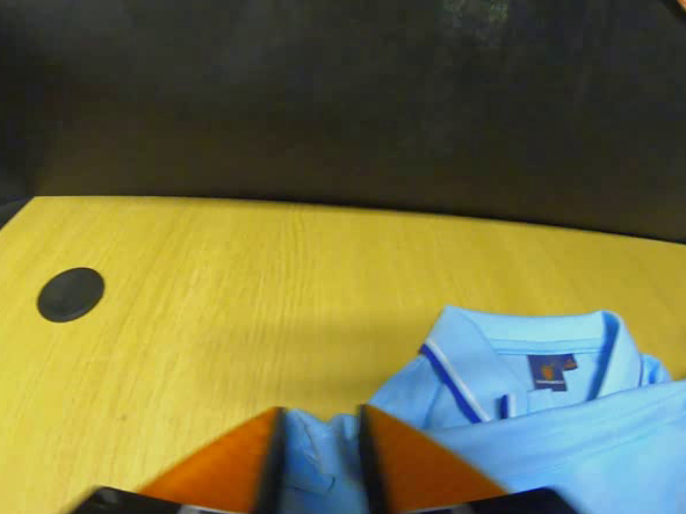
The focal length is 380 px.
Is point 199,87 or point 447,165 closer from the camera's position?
point 199,87

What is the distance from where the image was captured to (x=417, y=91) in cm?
24.0

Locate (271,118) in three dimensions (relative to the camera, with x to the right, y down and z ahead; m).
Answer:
(-0.050, -0.112, 0.245)

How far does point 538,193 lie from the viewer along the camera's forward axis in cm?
31.8

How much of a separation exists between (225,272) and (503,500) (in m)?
0.230

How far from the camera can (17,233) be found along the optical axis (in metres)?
0.242

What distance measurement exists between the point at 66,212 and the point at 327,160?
0.800 feet

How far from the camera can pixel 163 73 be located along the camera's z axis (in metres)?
0.202

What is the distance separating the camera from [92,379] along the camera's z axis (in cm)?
17.1

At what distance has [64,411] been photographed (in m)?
0.151

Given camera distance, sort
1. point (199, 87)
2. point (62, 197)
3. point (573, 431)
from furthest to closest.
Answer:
point (62, 197), point (199, 87), point (573, 431)

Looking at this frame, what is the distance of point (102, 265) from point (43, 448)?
0.520 ft

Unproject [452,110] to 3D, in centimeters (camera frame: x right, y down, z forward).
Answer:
(8.4, -12.6, 25.3)

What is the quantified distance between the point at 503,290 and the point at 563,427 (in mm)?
141

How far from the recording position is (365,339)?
0.739ft

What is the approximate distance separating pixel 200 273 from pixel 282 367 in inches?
3.89

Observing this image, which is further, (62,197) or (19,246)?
(62,197)

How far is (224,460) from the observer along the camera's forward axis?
0.092 m

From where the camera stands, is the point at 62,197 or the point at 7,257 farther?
the point at 62,197

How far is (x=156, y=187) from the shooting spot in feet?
0.927

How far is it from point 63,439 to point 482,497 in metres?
0.207

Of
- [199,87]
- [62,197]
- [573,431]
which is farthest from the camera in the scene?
[62,197]

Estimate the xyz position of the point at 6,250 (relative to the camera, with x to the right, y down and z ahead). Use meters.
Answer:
(-0.295, -0.009, 0.226)
